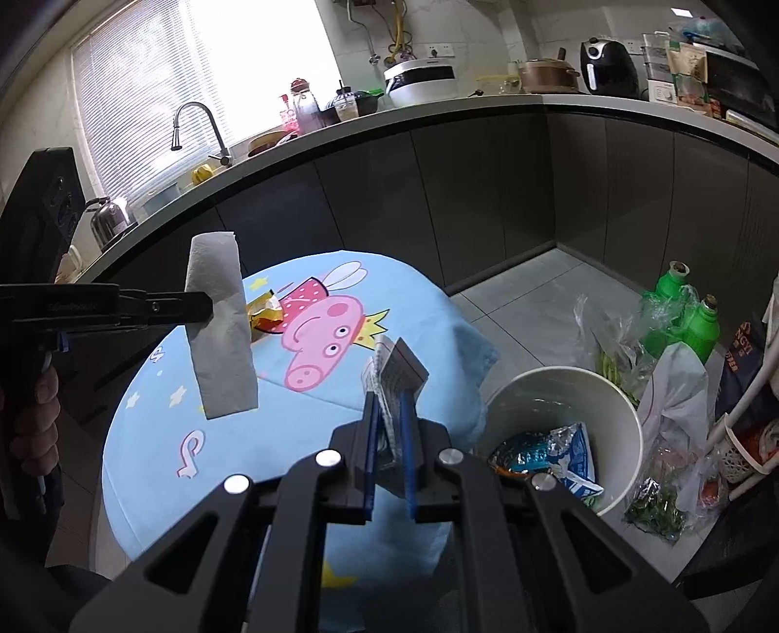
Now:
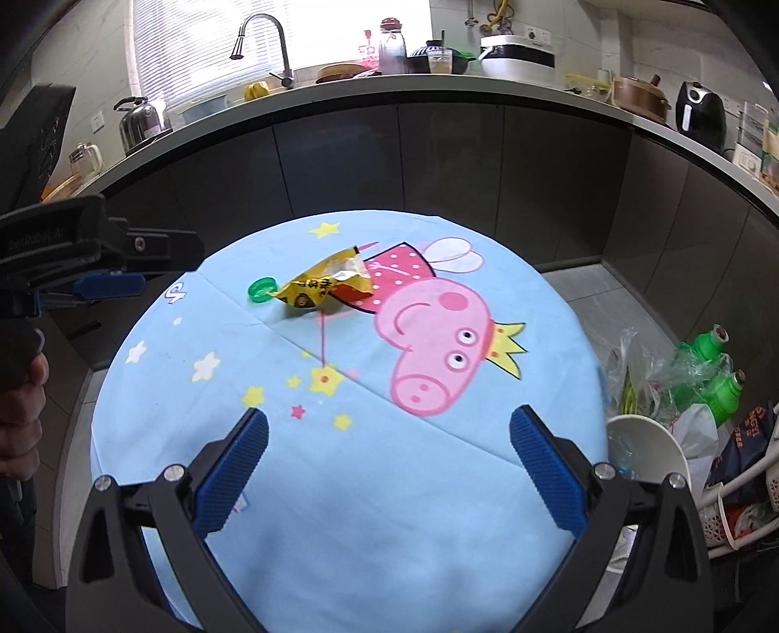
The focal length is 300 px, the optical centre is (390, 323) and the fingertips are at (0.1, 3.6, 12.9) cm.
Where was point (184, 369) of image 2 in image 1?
[164, 401]
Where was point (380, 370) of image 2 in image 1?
[281, 368]
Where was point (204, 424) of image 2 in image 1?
[175, 431]
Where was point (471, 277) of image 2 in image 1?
[354, 288]
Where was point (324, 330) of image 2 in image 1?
[250, 353]
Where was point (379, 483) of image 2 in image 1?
[272, 440]
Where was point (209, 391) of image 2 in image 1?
[179, 410]
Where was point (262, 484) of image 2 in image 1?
[206, 456]
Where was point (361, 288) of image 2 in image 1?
[273, 317]
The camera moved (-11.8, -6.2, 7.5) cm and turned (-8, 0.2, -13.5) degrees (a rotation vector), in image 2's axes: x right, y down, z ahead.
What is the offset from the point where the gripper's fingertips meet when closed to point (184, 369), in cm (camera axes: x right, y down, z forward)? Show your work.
Match in image 1: (164, 401)
Lens distortion: large, but it mostly cancels out here
With the camera's turn undone = (164, 401) rotated by (8, -0.2, 13.5) degrees = (159, 304)
Shift in y = 304 - 369 = -65 px
Pixels from centre = 304 - 323 = -19 px
Depth = (focal length * move down - pixels from centre * move ahead) / shift = (300 * (-6.2) - (-19) * 7.5) / (-65) = (-1860 - (-142.5)) / (-65) = -1717.5 / (-65) = 26.4 cm
Right of the camera ≈ -22.1 cm
Down from the camera ≈ 4.9 cm
From the fingertips = (right, down, depth) - fingertips = (-22.1, 4.9, 26.4) - (0.1, 3.6, 12.9) = (-22.2, 1.3, 13.5) cm
Between the fingers? no
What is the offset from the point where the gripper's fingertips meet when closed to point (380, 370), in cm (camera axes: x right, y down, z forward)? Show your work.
Match in image 1: (281, 368)
Lens distortion: too large to triangulate
Depth ≈ 24.3 cm
Right of the camera = (x - centre x) * depth / focal length = (380 - 390) * 24.3 / 300 = -0.8 cm
Down from the camera = (y - centre y) * depth / focal length = (370 - 323) * 24.3 / 300 = 3.8 cm
From the fingertips = (right, down, depth) - fingertips = (-0.8, 3.8, 24.3) - (0.1, 3.6, 12.9) = (-0.9, 0.2, 11.4) cm
Between the fingers? no
